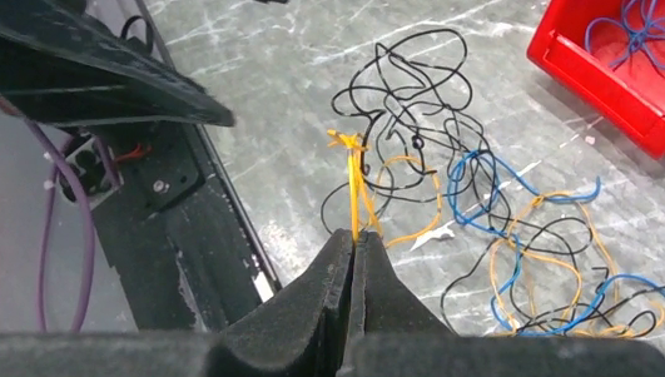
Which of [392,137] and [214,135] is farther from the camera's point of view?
[214,135]

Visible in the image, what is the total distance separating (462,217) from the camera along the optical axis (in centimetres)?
39.7

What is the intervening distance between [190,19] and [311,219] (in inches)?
10.59

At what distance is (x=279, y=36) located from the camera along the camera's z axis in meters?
0.52

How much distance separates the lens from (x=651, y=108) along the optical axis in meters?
0.32

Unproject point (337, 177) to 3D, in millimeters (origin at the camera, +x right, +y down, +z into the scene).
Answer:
(5, -9, 447)

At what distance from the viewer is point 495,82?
42.0cm

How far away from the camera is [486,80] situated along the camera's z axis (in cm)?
42.4

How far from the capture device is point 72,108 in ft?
0.70

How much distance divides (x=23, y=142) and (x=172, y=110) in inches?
18.21

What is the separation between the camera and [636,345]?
32mm

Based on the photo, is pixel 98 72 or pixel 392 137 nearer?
pixel 98 72

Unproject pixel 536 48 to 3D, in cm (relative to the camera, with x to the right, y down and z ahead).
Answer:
(14.7, -10.1, 37.7)

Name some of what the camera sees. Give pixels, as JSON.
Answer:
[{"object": "yellow-orange cable", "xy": [353, 187]}]

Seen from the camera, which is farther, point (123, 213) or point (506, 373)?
point (123, 213)

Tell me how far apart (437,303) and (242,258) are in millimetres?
166

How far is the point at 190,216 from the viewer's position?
0.49 meters

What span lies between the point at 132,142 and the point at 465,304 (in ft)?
1.10
